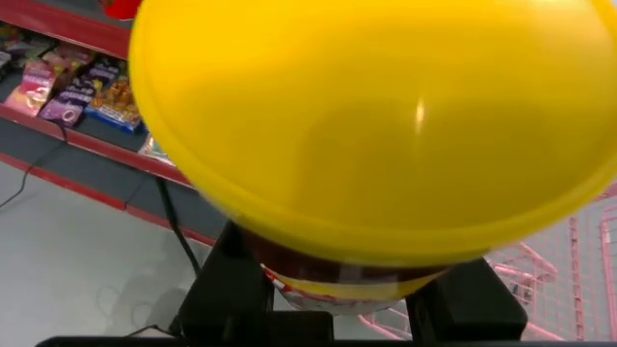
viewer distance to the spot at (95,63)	0.951 m
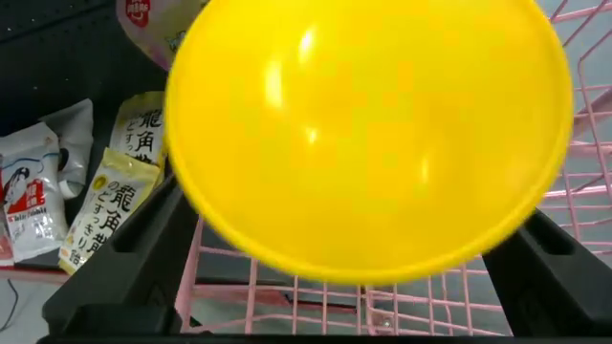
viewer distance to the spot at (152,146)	0.471 m
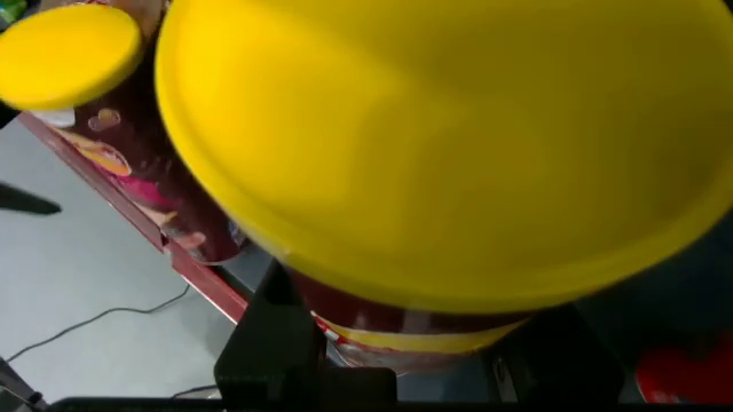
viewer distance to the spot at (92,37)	0.168 m
